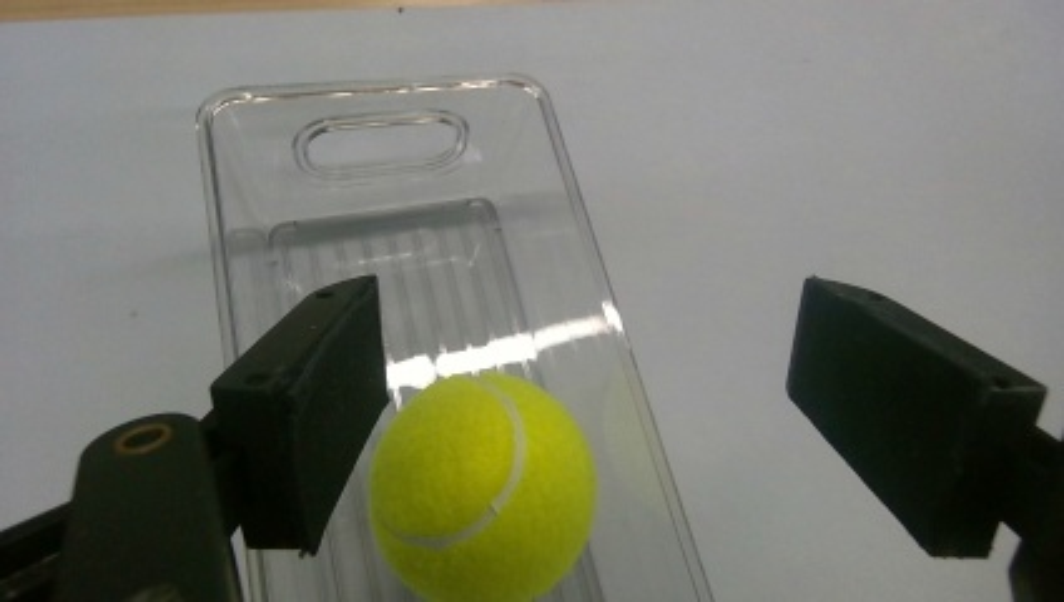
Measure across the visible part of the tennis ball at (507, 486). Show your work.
Actual size ≈ 6.0 cm
Edge pixels: (370, 486), (595, 486)
Size in pixels = 595 - 370 = 225 px
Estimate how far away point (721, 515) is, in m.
0.22
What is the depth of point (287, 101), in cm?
15.3
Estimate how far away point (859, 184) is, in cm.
29.6
